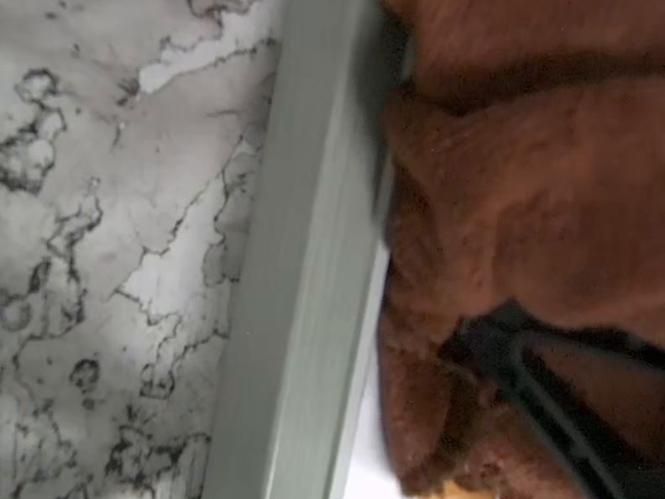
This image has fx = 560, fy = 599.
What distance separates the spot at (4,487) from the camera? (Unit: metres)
approximately 0.082m
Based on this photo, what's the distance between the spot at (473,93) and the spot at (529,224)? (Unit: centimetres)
approximately 1.8cm
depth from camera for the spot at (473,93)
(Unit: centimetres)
approximately 8.0cm
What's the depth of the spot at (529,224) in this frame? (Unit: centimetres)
approximately 7.7cm
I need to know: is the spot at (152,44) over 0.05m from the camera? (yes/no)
yes
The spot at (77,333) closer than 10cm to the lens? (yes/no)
yes
